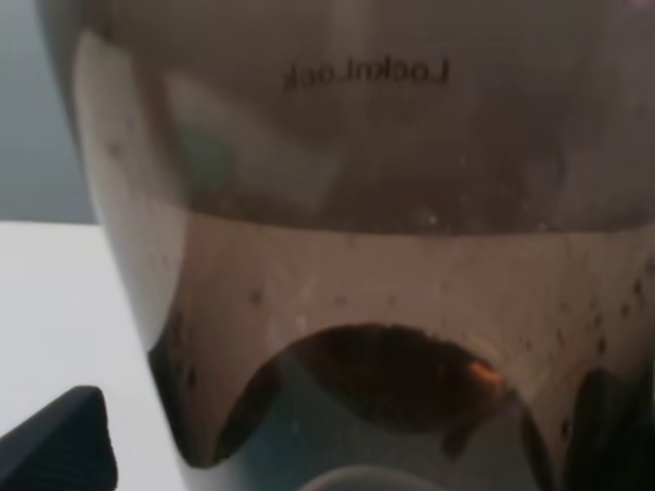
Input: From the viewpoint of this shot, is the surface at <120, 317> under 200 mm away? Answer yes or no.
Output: no
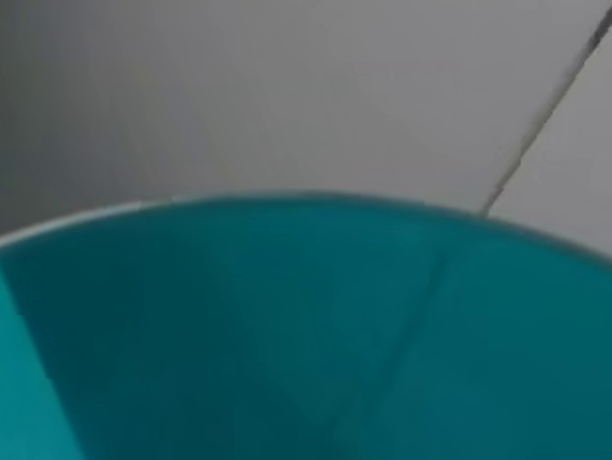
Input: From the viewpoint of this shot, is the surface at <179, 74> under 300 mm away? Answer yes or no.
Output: no
